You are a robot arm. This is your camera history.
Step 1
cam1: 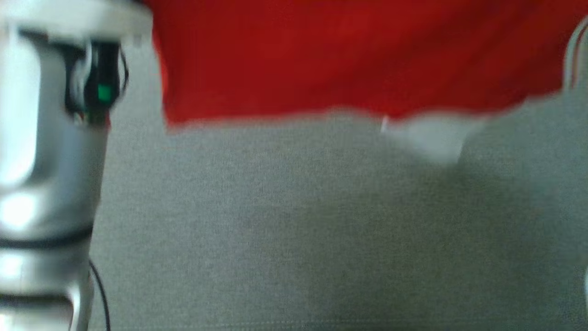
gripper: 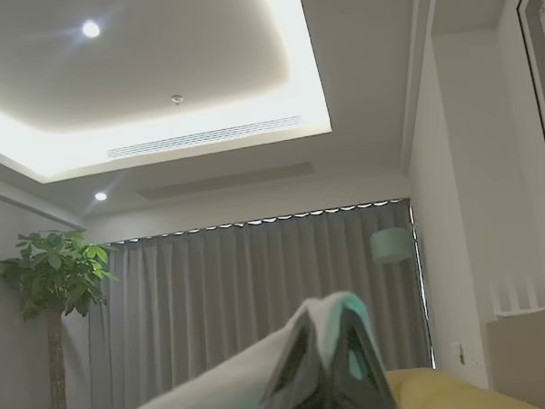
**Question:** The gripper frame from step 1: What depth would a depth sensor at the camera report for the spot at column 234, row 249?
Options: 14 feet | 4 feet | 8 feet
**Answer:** 14 feet

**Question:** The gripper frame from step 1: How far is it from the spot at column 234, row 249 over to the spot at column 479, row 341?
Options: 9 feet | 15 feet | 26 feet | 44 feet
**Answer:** 9 feet

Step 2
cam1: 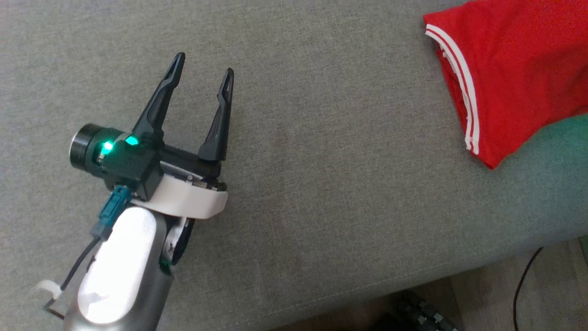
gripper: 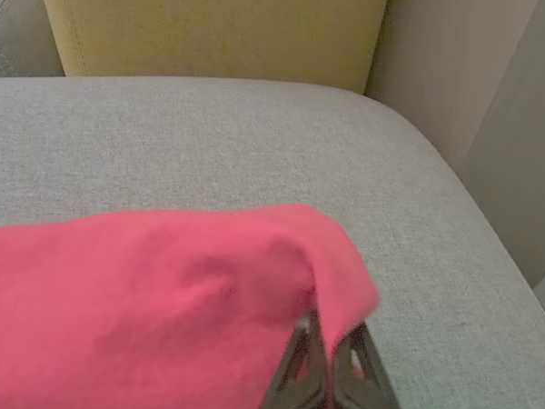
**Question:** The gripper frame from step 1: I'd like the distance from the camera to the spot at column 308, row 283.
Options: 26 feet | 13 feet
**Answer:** 13 feet

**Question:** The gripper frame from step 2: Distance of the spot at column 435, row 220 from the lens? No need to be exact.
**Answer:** 1 foot

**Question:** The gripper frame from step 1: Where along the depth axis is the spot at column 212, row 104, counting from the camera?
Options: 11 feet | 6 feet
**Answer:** 11 feet

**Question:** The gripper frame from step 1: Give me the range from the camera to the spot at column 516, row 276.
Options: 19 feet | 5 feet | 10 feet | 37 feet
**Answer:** 5 feet

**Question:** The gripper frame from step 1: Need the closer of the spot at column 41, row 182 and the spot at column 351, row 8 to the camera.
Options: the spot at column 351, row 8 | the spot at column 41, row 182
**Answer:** the spot at column 351, row 8

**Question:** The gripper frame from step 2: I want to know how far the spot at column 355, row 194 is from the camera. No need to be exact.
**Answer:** 1 foot

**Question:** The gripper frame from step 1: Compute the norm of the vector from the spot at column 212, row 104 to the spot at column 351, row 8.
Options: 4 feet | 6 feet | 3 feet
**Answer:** 4 feet

